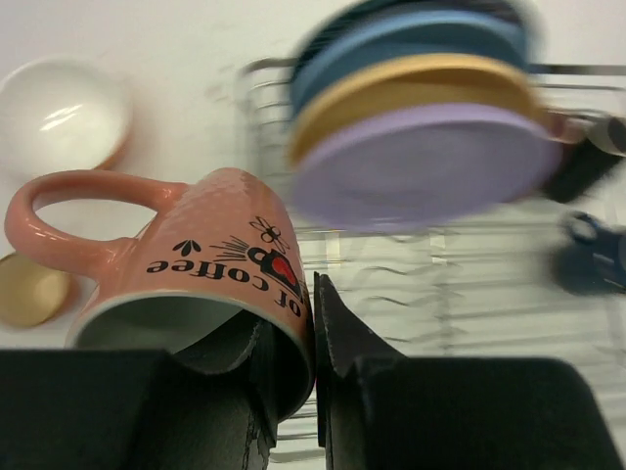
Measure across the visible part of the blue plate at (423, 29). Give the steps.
Real size ≈ 14.9 cm
Opposite edges: (301, 71), (520, 27)
Size in pixels = √((520 - 301)² + (71 - 27)²) = 223 px
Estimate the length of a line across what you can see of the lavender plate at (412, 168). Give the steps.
Real size ≈ 18.9 cm
Opposite edges: (293, 198), (548, 134)
Size in pixels = √((548 - 293)² + (198 - 134)²) = 263 px
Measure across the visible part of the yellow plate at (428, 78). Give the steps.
Real size ≈ 15.3 cm
Opposite edges: (296, 119), (528, 80)
Size in pixels = √((528 - 296)² + (119 - 80)²) = 235 px
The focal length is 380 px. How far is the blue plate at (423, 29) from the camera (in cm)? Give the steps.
Depth = focal length × real size / size in pixels = 380 × 14.9 / 223 = 25.4 cm
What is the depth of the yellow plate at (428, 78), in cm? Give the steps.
Depth = focal length × real size / size in pixels = 380 × 15.3 / 235 = 24.7 cm
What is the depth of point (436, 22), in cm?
23.5
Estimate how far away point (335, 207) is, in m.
0.345
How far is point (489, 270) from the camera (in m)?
0.429
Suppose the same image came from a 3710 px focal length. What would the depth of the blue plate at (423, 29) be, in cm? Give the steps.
Depth = focal length × real size / size in pixels = 3710 × 14.9 / 223 = 247.9 cm
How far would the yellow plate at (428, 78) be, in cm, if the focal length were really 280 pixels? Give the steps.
Depth = focal length × real size / size in pixels = 280 × 15.3 / 235 = 18.2 cm
